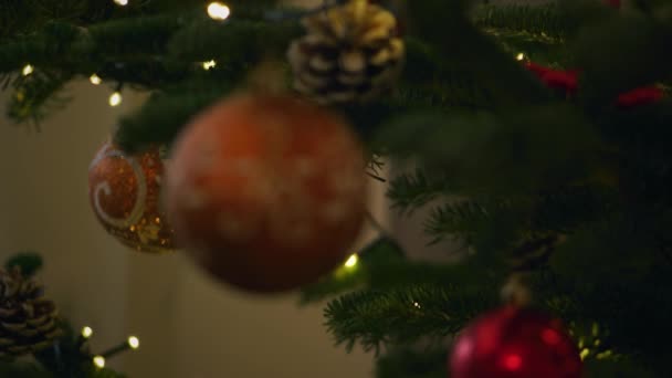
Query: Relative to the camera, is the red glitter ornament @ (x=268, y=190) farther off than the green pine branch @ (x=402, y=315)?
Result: nope
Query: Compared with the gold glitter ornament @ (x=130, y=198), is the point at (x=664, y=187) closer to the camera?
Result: yep
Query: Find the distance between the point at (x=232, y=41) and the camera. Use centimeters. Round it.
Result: Somewhere near 55 centimeters.
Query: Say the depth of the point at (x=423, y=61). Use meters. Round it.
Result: Around 0.60 meters.
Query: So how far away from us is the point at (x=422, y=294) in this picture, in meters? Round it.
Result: About 0.65 meters.
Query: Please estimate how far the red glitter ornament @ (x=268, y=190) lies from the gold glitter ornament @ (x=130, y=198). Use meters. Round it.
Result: About 0.36 meters apart.
